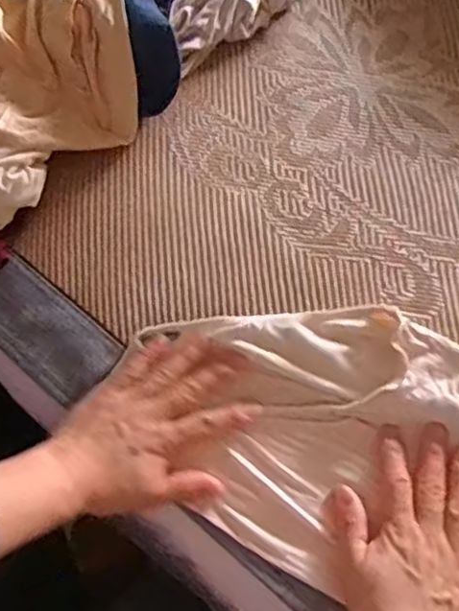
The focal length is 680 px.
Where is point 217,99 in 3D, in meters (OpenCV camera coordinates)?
(-0.012, -0.196, 0.626)

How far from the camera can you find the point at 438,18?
67.3 centimetres

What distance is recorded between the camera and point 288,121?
627 millimetres

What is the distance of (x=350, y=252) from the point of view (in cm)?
58.5

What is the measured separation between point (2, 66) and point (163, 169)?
169 millimetres

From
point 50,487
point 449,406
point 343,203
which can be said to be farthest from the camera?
point 343,203

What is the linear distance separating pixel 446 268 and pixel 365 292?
0.234 feet

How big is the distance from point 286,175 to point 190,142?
93 millimetres

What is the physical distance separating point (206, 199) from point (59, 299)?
0.157 meters

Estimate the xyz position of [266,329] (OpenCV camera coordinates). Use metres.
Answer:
(0.028, 0.018, 0.553)

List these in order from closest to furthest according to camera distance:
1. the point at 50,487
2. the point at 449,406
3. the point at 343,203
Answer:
the point at 50,487 < the point at 449,406 < the point at 343,203

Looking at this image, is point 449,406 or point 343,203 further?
point 343,203

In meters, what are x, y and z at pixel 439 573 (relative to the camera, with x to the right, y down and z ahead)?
(0.142, 0.182, 0.500)

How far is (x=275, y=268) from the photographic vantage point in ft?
1.920

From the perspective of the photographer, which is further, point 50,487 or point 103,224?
point 103,224

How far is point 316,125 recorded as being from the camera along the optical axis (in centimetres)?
62.7

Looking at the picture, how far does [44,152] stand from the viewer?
1.852 ft

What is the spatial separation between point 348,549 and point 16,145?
404 millimetres

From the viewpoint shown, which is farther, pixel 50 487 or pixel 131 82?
pixel 131 82

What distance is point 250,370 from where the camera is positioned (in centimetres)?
54.9

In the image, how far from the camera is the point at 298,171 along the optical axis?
609 mm

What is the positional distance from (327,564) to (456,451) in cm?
12.9

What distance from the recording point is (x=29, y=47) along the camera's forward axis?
57.4 centimetres
